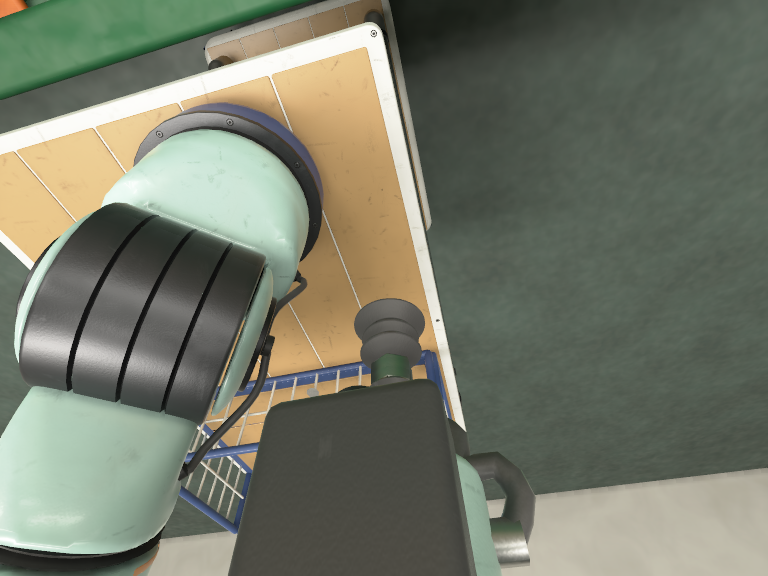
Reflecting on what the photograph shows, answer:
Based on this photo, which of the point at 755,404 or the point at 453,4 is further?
the point at 755,404

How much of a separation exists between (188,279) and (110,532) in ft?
0.425

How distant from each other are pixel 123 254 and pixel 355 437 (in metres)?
0.198

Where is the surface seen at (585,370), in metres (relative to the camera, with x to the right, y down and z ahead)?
(1.134, 0.464, 2.158)

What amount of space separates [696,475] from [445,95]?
3579 mm

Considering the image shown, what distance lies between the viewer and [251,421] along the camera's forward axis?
0.654 m

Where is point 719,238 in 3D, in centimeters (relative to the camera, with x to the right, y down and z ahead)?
(140.7, -20.8, 160.8)

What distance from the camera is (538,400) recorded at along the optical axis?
2.337 metres

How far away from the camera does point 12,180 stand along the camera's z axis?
388 mm

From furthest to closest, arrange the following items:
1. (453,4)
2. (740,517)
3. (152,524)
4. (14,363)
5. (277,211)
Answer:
(740,517), (14,363), (453,4), (277,211), (152,524)

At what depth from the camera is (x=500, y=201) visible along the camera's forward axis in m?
1.481

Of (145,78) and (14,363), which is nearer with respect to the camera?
(145,78)

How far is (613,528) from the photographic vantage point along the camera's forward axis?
2.916 meters

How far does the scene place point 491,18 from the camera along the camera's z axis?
1109mm

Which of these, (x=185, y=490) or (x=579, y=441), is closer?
(x=185, y=490)

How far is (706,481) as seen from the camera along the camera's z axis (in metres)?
2.995

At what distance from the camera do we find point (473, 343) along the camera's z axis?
6.554 feet

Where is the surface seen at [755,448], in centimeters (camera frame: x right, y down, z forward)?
(268.2, 115.9, 276.9)

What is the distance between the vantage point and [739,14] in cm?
111.4

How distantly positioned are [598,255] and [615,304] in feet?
1.122

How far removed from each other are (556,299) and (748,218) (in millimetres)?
783

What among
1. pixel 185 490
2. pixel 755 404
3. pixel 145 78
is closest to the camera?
pixel 185 490

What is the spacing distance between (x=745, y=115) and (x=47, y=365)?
73.93 inches
